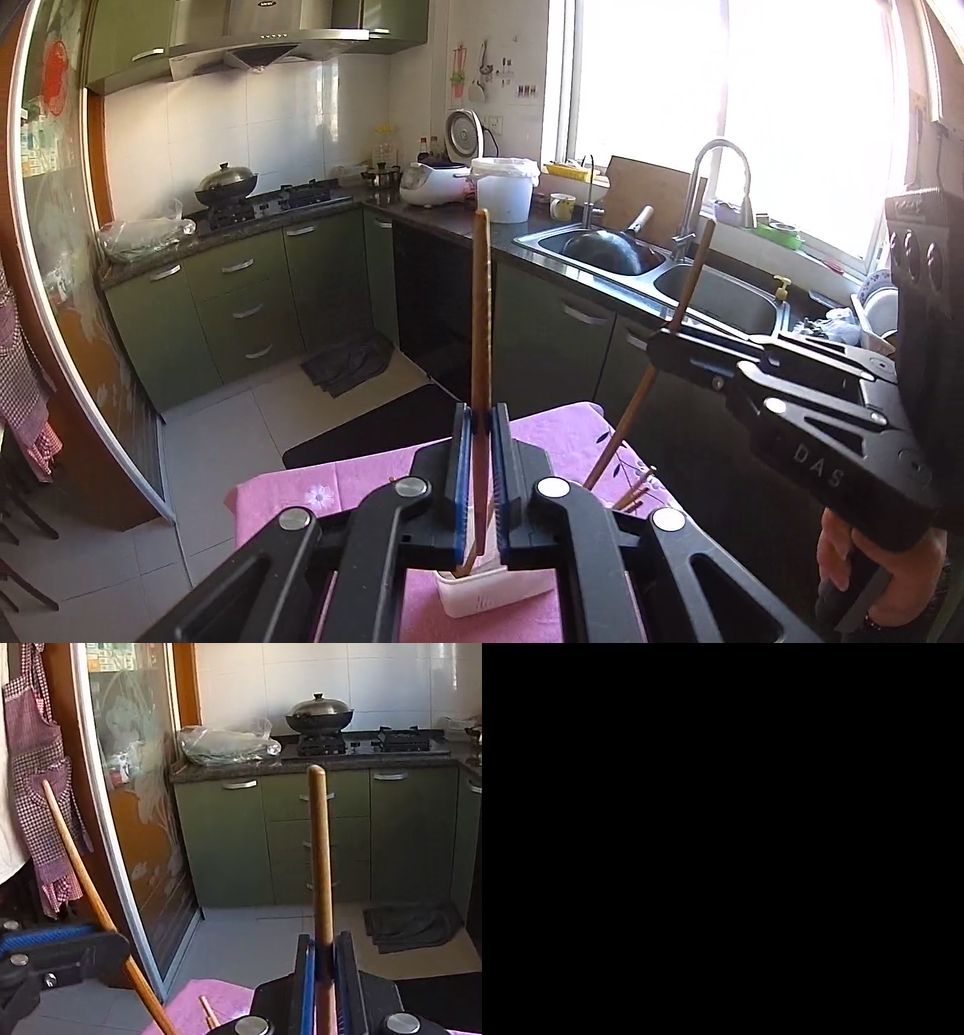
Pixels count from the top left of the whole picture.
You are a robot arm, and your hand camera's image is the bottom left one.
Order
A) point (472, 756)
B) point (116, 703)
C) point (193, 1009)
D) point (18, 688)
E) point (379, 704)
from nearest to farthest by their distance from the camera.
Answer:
point (193, 1009) → point (18, 688) → point (116, 703) → point (472, 756) → point (379, 704)

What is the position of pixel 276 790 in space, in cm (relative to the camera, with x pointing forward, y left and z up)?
(172.9, -15.3, 20.7)

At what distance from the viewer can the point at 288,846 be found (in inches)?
71.83

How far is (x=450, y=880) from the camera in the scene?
1738 millimetres

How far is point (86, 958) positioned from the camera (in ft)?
0.472

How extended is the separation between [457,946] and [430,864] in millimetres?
411

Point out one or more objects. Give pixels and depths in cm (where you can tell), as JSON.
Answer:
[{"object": "glass sliding door", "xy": [127, 787]}, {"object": "stove", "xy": [361, 742], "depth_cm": 182.7}]

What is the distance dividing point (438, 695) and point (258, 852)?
130.2 cm

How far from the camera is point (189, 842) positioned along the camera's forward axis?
1.907 m

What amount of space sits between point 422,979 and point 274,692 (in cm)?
160.9

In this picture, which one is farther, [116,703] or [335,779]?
[335,779]

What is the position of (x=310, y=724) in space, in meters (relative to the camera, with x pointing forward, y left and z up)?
(1.770, -0.304, 0.525)

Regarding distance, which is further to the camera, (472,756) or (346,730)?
(346,730)

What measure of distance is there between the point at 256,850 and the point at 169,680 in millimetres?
928

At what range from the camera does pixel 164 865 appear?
174.8 cm

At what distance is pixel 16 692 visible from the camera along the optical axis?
1138 millimetres

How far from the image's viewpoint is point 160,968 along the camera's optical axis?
1.582 meters

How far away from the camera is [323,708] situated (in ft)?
5.661
